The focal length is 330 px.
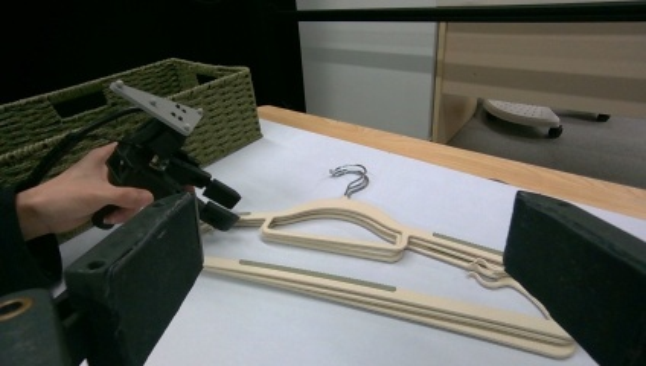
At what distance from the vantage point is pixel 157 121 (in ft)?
1.045

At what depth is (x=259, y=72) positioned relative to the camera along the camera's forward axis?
4.611ft

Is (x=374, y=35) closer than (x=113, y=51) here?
No

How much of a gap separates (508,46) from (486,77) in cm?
13.4

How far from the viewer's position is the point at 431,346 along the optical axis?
0.245 metres

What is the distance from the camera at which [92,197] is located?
0.997 feet

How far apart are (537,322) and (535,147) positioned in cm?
163.4

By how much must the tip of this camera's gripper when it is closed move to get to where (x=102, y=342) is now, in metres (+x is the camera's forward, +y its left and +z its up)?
(-0.053, 0.049, -0.022)

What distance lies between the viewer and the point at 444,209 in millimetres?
373

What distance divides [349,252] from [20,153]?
1.188ft

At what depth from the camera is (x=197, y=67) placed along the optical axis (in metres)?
0.618

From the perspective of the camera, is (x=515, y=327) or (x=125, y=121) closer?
(x=515, y=327)

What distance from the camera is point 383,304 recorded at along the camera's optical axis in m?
0.277

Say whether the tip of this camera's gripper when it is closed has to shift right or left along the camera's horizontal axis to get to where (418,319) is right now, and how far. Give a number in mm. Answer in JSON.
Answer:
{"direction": "right", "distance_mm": 67}

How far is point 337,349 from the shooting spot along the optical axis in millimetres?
252

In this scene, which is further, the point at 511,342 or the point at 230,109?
the point at 230,109

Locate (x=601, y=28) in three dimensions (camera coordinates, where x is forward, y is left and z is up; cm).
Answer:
(105.4, -89.1, 49.4)

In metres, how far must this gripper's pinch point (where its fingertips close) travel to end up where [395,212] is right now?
0.279

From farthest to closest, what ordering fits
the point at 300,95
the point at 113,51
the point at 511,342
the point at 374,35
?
1. the point at 300,95
2. the point at 374,35
3. the point at 113,51
4. the point at 511,342

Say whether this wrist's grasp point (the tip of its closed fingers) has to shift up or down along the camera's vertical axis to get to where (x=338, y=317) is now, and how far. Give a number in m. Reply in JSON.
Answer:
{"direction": "down", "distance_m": 0.106}

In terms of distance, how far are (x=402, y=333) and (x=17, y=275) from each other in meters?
0.332

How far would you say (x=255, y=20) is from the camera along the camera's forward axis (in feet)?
4.281

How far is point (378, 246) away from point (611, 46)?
124.5cm

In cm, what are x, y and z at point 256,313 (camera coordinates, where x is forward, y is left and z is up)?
(28.7, 5.7, -11.3)

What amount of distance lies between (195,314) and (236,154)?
305 millimetres

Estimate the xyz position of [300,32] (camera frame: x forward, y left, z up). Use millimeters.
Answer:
(1720, 113, 780)

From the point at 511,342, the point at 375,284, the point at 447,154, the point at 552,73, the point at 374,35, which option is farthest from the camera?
the point at 374,35
